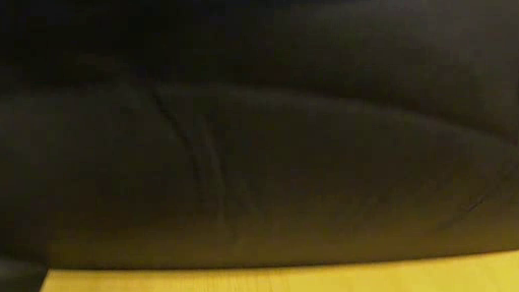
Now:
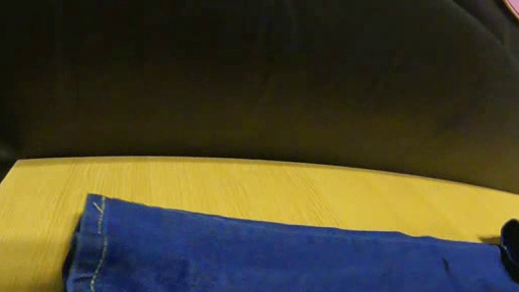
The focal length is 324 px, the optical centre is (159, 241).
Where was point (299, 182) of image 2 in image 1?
[275, 291]
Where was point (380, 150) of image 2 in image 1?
[358, 252]
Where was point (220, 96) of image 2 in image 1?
[205, 239]
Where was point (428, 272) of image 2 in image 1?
out of view
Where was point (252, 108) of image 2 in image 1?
[232, 244]
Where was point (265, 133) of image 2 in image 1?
[248, 256]
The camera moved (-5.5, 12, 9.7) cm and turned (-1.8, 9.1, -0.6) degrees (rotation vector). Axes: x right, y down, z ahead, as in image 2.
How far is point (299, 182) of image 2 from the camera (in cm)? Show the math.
Same point in image 1: (275, 291)
Lens distortion: too large to triangulate
Estimated depth ≈ 28.2 cm
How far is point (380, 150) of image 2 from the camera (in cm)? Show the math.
Same point in image 1: (358, 252)
Lens distortion: too large to triangulate
Estimated depth ≈ 28.2 cm
